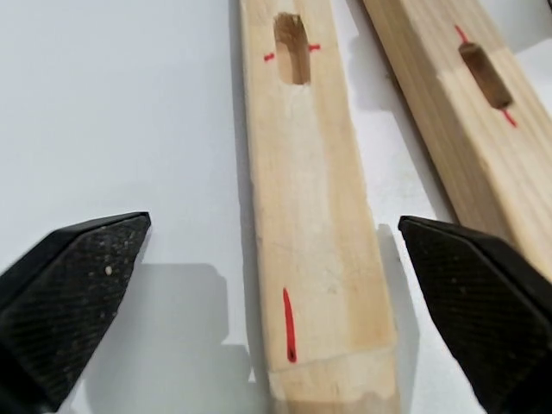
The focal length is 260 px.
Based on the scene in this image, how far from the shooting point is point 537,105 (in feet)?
0.317

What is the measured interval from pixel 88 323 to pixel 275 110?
3.43 inches

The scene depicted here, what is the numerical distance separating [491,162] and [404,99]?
0.052 m

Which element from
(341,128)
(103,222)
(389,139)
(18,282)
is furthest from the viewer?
(389,139)

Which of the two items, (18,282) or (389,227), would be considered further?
(389,227)

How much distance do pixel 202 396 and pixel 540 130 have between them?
151 mm

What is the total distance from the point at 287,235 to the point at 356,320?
1.29 inches

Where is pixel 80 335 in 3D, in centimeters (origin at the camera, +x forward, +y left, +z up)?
(6.4, 4.7, -3.0)

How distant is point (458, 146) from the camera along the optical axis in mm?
98

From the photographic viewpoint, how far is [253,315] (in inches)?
3.63

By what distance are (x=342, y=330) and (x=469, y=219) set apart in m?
0.068

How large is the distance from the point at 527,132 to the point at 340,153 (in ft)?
0.225

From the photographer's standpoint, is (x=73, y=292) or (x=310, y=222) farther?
(x=310, y=222)

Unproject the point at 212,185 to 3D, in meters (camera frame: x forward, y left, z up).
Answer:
(0.104, 0.025, 0.011)

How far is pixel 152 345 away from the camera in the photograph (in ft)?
0.292

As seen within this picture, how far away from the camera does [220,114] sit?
11.3 centimetres

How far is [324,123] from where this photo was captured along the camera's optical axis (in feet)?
0.317

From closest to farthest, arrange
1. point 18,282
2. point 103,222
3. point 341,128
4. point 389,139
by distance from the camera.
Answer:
point 18,282
point 103,222
point 341,128
point 389,139

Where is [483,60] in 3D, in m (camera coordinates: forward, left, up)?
(0.103, -0.084, 0.061)

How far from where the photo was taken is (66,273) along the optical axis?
60 millimetres

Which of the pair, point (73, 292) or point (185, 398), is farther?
point (185, 398)

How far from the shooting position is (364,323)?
0.254 ft

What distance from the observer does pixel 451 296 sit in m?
0.070
